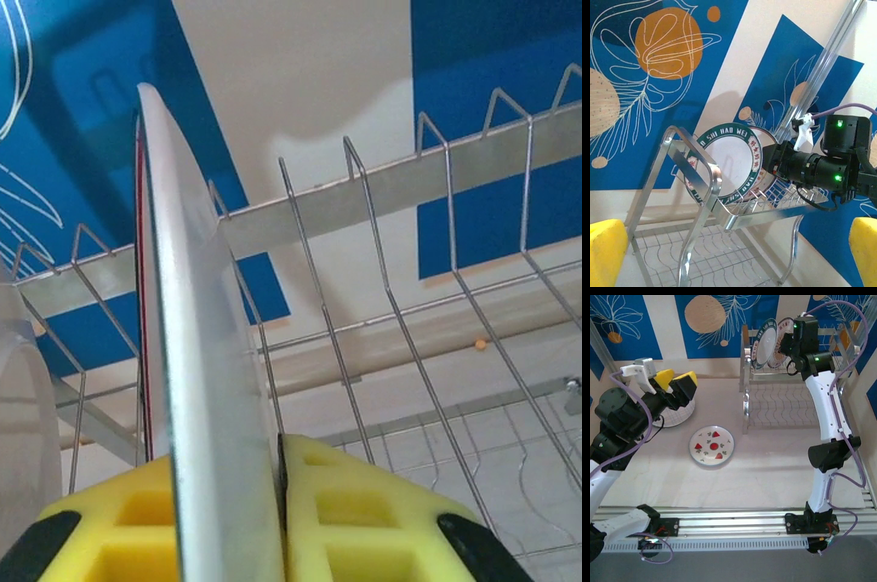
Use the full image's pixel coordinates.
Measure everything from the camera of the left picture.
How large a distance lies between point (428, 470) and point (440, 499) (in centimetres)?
40.4

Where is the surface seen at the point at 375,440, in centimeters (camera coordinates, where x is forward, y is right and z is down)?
(46.7, 8.1, 14.5)

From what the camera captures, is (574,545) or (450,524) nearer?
(450,524)

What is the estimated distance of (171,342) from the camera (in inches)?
1.97

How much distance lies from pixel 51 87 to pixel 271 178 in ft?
0.491

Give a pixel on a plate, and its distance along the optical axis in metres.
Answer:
(199, 315), 0.054 metres

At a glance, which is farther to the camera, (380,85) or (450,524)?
(380,85)

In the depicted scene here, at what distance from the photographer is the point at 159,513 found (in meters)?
0.069

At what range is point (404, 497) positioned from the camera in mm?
69

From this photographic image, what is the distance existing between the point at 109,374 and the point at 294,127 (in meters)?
0.322

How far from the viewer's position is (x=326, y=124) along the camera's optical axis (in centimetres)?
31.4

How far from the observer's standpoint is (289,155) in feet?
1.070

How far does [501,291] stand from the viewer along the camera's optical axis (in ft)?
1.616

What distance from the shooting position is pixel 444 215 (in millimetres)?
397

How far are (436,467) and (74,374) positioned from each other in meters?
0.361

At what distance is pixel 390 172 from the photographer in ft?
0.708

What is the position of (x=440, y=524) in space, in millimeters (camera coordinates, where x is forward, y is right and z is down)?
(63, 19, 30)

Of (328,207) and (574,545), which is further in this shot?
(574,545)
